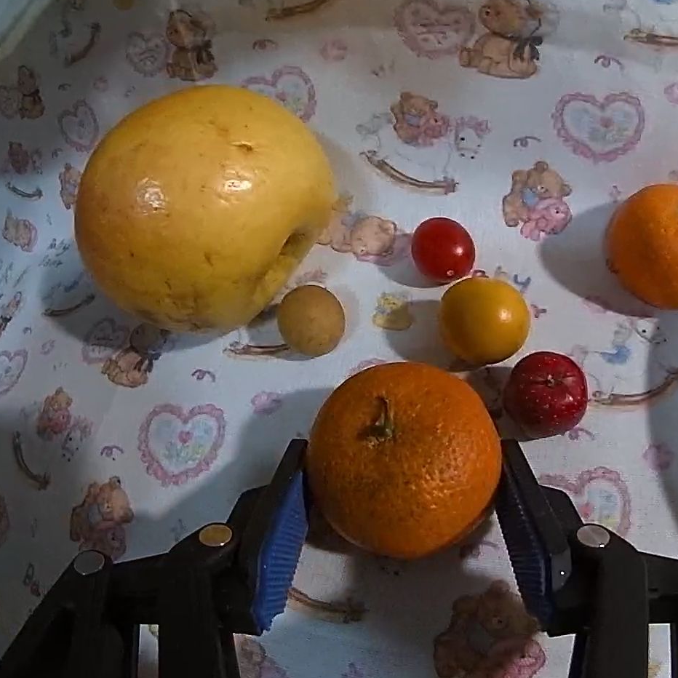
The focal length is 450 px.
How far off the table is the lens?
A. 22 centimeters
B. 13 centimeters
B. 13 centimeters
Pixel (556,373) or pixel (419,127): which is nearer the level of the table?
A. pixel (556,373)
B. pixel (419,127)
A. pixel (556,373)
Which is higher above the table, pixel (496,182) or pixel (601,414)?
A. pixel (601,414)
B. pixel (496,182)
B. pixel (496,182)
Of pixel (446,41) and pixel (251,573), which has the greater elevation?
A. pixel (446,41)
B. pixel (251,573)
A. pixel (446,41)
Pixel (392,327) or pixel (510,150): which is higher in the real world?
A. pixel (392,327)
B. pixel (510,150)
B. pixel (510,150)
